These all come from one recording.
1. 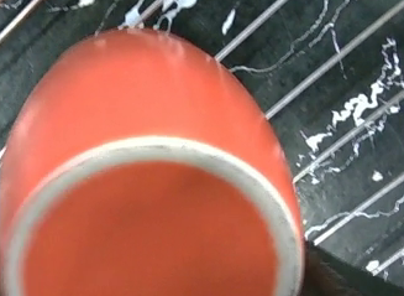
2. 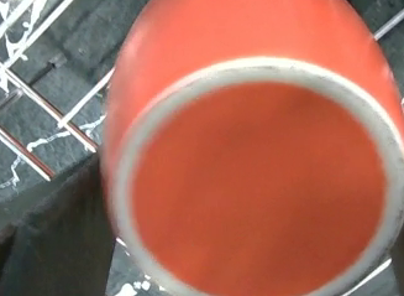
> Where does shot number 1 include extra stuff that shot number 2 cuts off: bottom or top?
top
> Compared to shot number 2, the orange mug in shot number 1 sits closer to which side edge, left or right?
left
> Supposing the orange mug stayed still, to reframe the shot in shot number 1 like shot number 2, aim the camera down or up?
down
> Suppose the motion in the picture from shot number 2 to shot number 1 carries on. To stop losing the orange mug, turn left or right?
left
